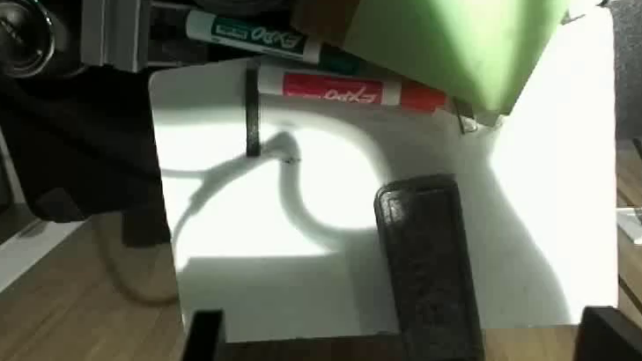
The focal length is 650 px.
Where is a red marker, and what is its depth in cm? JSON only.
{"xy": [298, 83], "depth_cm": 42.8}
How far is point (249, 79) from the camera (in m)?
0.44
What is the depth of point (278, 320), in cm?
47.4
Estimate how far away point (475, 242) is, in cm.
43.1
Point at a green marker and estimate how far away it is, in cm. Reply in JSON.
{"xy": [224, 30], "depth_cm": 42.1}
